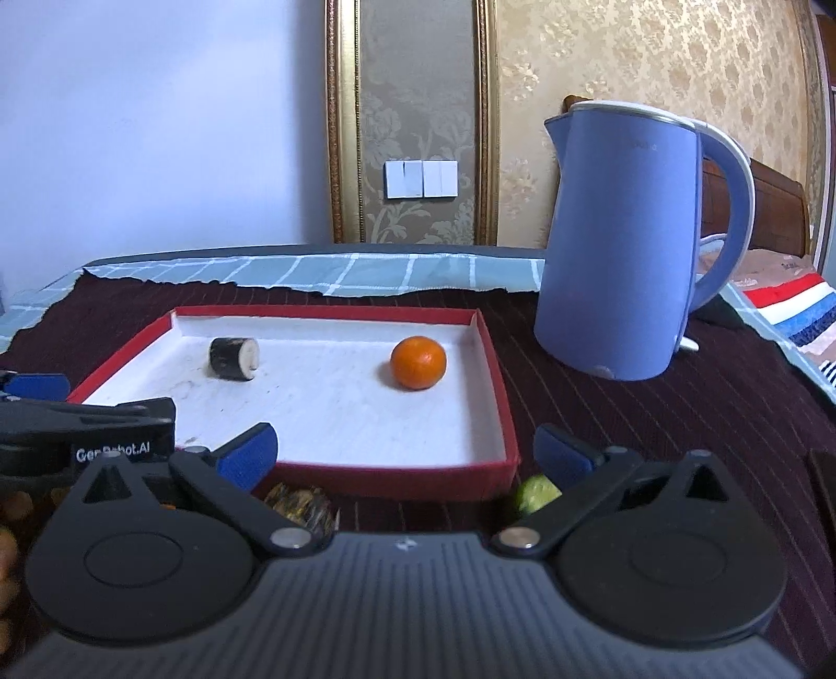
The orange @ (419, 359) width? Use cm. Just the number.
4.2

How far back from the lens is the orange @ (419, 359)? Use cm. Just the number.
28.2

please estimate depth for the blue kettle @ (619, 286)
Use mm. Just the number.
277

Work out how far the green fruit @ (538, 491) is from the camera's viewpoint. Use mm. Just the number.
173

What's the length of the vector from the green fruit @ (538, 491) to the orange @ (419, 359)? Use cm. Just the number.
13.6

